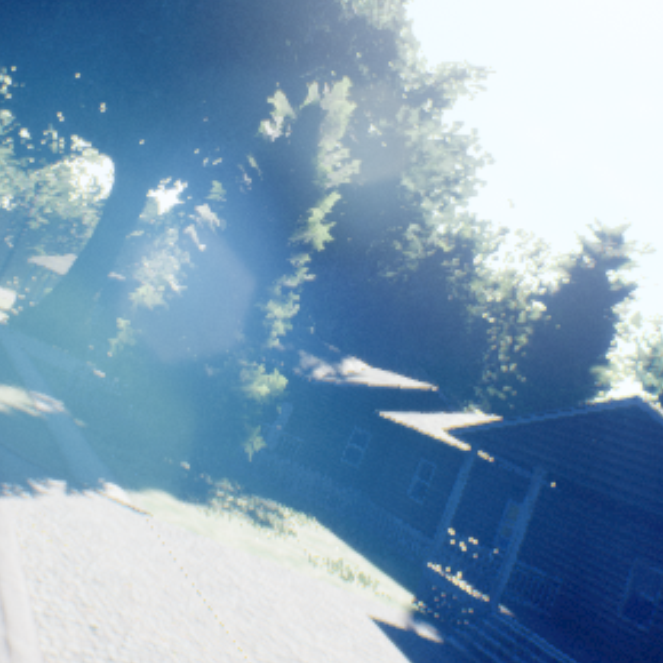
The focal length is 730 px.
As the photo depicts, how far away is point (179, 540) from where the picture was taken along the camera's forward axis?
15.1 meters

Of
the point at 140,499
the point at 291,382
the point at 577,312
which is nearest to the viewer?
the point at 140,499

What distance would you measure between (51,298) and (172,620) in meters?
41.7

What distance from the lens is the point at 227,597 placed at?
13105 mm

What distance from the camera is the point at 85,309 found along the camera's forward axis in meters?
49.0

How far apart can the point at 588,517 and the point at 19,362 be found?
69.7 ft

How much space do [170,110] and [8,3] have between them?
10367 mm

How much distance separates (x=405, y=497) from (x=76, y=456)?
16.5m

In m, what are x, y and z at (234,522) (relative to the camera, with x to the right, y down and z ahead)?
(-2.56, 4.68, 19.80)

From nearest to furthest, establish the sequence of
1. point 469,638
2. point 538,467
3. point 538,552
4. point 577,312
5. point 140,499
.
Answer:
point 140,499, point 469,638, point 538,467, point 538,552, point 577,312

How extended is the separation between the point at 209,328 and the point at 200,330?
66 cm

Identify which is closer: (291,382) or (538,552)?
(538,552)

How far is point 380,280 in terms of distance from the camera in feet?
179

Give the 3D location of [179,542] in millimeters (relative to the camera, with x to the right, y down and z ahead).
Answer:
(-3000, 3936, 14983)

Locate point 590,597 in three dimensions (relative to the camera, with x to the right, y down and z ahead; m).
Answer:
(7.29, 7.27, 23.00)

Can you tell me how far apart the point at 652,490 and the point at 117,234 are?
4033 cm

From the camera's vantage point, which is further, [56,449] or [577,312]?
[577,312]

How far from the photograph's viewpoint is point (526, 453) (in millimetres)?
20033

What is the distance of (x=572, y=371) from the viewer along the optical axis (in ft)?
173

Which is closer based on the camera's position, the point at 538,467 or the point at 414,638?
the point at 414,638

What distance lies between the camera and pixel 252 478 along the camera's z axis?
30256 millimetres

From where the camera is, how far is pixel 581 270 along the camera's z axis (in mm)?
54275

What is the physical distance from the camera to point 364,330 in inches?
2199
